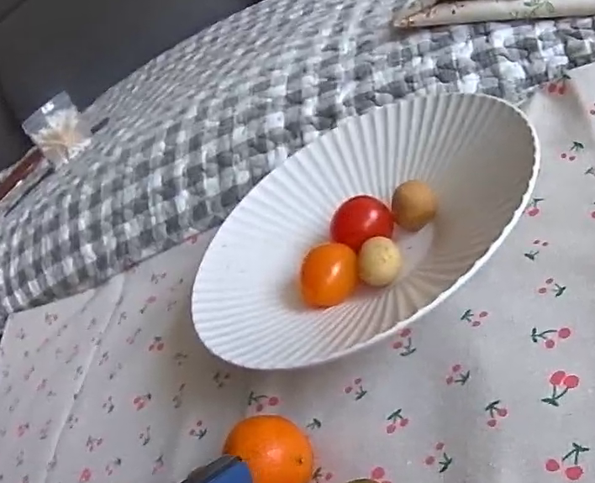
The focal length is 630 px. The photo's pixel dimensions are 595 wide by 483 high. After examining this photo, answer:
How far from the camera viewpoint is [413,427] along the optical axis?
26.4cm

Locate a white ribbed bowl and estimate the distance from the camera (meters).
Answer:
(470, 150), 0.354 meters

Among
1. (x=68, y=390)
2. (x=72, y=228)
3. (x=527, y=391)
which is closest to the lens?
(x=527, y=391)

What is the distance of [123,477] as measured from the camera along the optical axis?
14.09 inches

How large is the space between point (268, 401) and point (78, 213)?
0.353 m

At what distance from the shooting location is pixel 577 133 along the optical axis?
347mm

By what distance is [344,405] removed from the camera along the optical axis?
0.299 metres

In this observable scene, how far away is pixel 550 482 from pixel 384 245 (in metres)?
0.160

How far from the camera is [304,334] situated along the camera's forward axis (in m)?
0.315

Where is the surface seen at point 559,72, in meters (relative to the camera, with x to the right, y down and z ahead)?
(0.167, -0.116, 0.379)

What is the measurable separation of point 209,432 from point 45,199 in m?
0.432

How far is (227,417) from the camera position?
0.337 metres

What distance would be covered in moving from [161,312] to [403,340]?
0.746ft

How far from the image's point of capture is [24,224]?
66.0cm

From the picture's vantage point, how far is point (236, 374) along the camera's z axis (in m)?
0.358

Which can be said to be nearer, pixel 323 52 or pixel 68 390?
pixel 68 390

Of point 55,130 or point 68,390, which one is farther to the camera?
point 55,130

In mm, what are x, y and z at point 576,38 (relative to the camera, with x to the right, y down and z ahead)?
(181, -143, 380)
